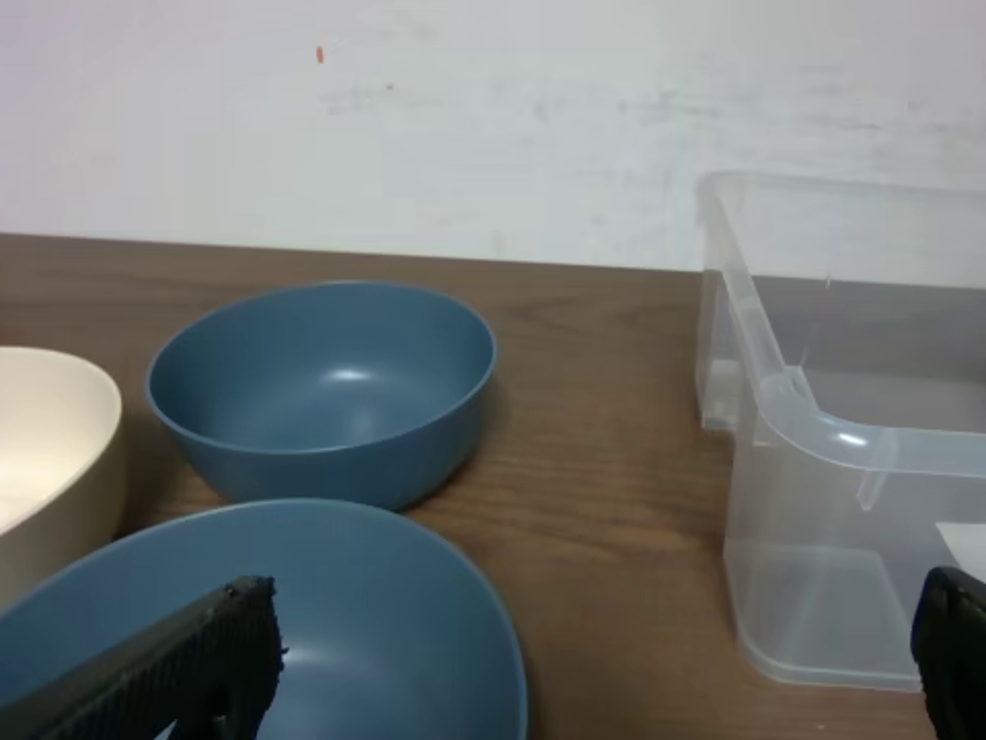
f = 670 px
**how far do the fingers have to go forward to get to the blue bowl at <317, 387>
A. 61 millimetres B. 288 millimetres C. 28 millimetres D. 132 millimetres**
B

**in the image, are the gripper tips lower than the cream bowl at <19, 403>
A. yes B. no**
A

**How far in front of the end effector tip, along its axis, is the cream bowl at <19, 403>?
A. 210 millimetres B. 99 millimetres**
A

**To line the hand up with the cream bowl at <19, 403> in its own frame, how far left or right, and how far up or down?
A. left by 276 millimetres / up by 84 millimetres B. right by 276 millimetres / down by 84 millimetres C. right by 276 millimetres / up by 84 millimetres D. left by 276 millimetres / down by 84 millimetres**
D

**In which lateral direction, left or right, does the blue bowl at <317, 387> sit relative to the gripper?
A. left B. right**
A

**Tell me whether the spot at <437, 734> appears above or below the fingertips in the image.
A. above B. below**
B

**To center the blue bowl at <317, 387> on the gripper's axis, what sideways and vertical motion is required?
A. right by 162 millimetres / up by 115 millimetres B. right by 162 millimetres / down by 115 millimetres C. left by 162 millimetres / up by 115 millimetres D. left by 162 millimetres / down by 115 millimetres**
D

